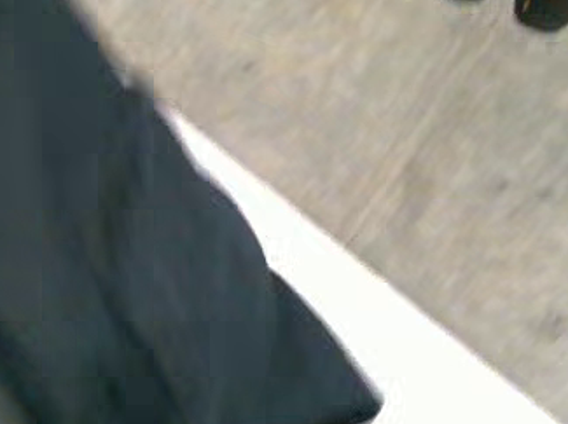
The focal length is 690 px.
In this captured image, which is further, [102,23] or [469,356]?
[102,23]

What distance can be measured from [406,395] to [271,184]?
29.1cm

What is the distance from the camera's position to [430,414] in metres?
0.58

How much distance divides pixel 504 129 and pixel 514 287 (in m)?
0.15

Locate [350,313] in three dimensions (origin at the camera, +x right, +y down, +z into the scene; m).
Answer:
(0.061, 0.094, 0.652)

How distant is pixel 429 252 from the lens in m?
0.70

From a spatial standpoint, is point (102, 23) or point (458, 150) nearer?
point (458, 150)

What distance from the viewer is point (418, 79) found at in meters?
0.69

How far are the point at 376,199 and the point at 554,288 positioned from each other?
19.0cm

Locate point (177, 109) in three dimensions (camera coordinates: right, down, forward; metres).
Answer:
(-0.130, -0.126, 0.834)

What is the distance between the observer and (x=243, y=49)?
78.2cm

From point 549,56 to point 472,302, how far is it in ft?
0.80

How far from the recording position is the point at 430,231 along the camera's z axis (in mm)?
699

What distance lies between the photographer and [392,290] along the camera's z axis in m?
0.72

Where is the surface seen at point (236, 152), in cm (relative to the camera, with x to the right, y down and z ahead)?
(-5.5, -7.0, 80.0)

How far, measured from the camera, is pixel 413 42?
0.69m

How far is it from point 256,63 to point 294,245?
219 millimetres

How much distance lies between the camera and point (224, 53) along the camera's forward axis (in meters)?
0.80

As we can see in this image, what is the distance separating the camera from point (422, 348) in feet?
2.16

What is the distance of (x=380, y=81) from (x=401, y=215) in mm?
140
